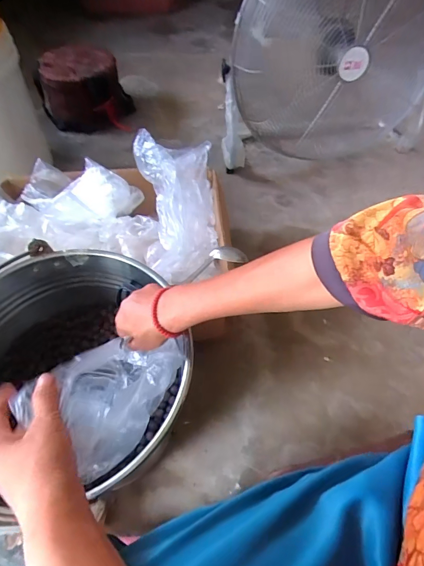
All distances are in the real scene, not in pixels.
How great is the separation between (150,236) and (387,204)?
482 mm

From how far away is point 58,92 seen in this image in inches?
45.68

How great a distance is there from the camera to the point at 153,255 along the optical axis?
69.7 centimetres

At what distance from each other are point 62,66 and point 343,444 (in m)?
1.339

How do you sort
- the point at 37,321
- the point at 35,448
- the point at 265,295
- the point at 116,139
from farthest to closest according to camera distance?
1. the point at 116,139
2. the point at 37,321
3. the point at 265,295
4. the point at 35,448

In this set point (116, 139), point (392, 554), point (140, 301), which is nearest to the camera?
point (392, 554)

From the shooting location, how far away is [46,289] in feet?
1.876

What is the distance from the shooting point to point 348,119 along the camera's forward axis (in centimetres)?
122.4

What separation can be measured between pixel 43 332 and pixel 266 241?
61.4 cm

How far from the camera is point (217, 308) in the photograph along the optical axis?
383mm

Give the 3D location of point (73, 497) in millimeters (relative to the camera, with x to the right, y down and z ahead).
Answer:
(-93, 143, 244)

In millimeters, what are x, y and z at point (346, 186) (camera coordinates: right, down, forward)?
(410, -293, 1112)

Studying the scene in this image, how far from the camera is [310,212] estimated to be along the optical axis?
1069 mm

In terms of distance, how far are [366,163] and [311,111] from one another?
24.1 centimetres

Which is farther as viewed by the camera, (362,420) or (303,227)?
(303,227)

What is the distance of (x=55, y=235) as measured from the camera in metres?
0.684

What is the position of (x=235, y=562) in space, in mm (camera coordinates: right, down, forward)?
(15, 175, 228)

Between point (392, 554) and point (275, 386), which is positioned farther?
point (275, 386)

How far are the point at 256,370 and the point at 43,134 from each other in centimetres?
92.0

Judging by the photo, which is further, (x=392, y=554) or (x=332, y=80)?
(x=332, y=80)

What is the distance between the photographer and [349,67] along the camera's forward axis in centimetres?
89.7

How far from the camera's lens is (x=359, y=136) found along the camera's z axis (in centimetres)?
127.9

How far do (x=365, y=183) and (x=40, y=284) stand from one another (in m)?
0.966
